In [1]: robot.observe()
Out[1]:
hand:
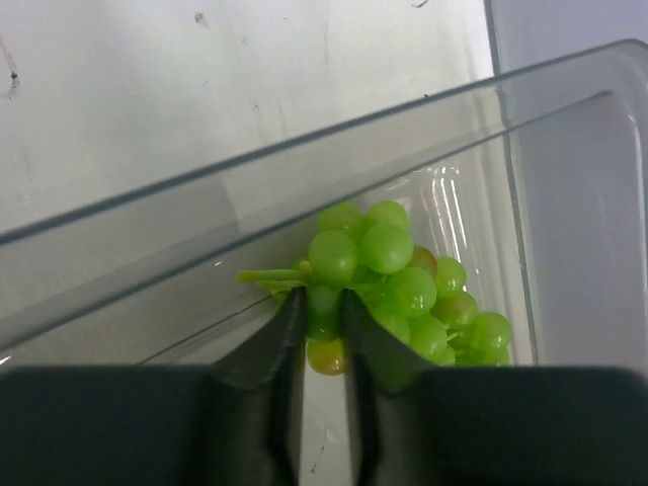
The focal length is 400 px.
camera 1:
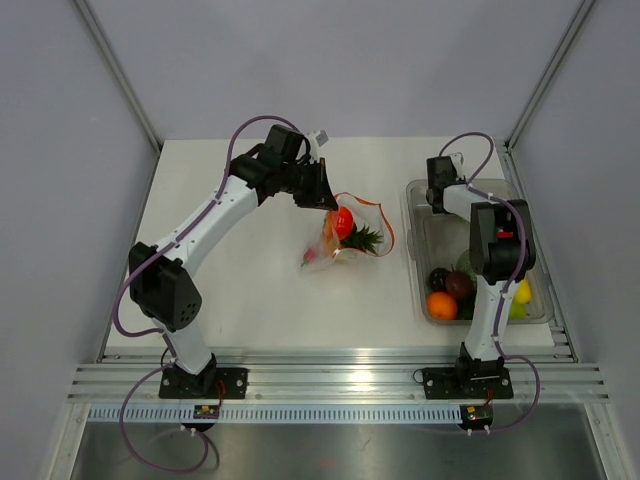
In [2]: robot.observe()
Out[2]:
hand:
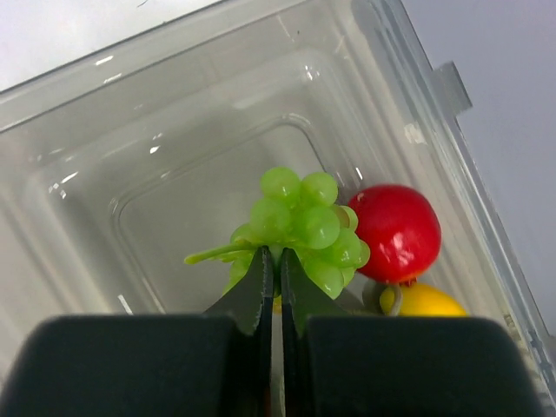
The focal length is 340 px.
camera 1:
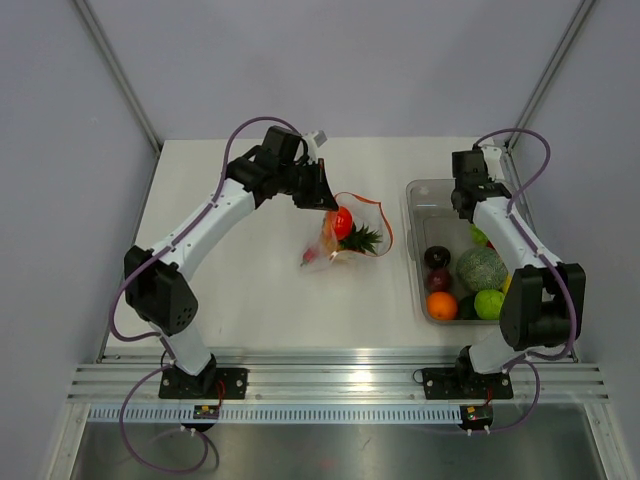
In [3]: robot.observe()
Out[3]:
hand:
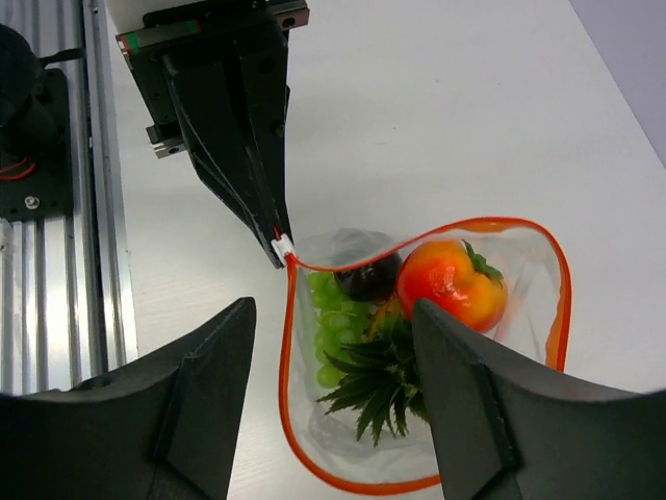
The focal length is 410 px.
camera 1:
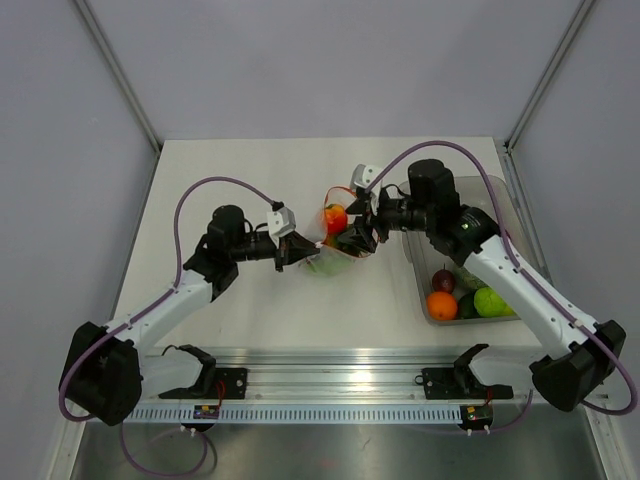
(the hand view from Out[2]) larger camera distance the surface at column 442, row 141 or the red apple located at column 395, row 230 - the surface at column 442, row 141
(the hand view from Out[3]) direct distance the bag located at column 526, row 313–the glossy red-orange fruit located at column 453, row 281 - 24cm
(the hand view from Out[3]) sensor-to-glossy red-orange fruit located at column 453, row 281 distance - 27cm
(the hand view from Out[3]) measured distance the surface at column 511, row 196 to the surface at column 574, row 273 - 12cm
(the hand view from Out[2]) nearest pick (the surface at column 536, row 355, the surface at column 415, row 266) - the surface at column 415, row 266
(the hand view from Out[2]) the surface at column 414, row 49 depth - 32cm
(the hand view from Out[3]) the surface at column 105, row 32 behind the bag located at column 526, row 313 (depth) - 8cm
